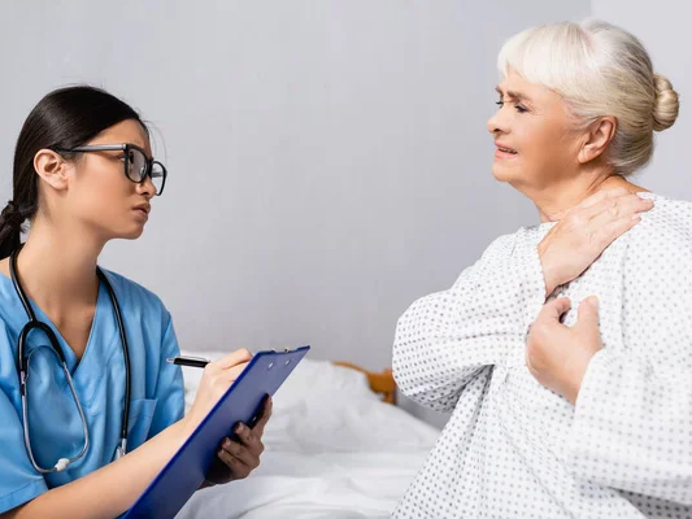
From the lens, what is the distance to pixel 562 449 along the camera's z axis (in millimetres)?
1122

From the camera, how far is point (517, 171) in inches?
53.5

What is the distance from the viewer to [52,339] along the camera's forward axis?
4.55ft

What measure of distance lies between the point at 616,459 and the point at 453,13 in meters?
2.27

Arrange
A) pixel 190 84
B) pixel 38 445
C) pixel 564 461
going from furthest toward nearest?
pixel 190 84, pixel 38 445, pixel 564 461

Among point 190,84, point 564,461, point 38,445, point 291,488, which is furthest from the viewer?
point 190,84

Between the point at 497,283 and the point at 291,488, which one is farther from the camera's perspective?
the point at 291,488

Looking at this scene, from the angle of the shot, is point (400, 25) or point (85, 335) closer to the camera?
point (85, 335)

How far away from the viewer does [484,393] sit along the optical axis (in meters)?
1.32

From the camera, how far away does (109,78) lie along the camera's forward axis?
245 centimetres

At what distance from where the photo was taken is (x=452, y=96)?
295 cm

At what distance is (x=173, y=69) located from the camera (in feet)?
8.37

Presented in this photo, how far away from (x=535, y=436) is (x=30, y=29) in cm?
194

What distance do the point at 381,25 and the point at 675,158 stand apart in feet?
3.65

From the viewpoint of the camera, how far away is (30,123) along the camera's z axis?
1.52 m

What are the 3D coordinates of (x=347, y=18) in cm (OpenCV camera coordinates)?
(0, -86, 282)

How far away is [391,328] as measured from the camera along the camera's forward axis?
2881 mm

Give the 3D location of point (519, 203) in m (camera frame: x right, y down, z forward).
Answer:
(0.66, -0.21, 3.02)

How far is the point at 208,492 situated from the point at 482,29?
80.8 inches

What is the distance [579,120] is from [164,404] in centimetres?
100

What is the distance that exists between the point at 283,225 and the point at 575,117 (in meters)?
1.53

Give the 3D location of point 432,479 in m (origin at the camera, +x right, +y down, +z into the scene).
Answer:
(0.15, 0.37, 1.33)

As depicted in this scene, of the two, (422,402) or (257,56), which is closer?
(422,402)
